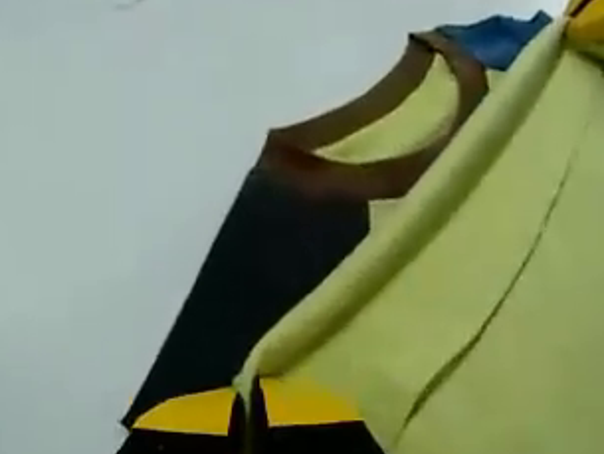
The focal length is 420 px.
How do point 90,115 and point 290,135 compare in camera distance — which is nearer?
point 290,135

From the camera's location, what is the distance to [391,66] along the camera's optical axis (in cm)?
22.9

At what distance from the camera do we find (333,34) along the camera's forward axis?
0.253m

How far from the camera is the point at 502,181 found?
0.162m

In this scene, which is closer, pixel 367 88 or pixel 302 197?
pixel 302 197

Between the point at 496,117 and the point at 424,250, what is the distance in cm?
7.5

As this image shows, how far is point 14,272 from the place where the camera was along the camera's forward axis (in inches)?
6.50

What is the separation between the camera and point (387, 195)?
162 millimetres

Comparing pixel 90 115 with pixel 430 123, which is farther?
pixel 90 115

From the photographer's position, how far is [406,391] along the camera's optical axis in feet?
0.393

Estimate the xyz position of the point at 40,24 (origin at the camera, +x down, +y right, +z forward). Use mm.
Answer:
(-197, -250, 318)

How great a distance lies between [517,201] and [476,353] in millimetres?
66

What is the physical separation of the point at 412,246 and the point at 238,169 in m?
0.089

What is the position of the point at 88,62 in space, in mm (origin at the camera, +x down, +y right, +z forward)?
(-120, -154, 261)

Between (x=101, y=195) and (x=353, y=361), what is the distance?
14.2 centimetres

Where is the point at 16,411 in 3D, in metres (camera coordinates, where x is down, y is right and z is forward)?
(0.077, -0.110, 0.128)

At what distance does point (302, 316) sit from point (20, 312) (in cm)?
12.6

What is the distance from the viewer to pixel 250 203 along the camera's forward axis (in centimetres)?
16.7

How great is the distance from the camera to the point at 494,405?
0.383 ft

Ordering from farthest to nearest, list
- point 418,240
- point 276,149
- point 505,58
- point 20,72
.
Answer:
point 20,72 → point 505,58 → point 276,149 → point 418,240

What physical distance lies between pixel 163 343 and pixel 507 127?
0.173 metres

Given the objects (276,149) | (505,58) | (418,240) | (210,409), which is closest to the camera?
(210,409)

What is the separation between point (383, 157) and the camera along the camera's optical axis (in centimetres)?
17.6
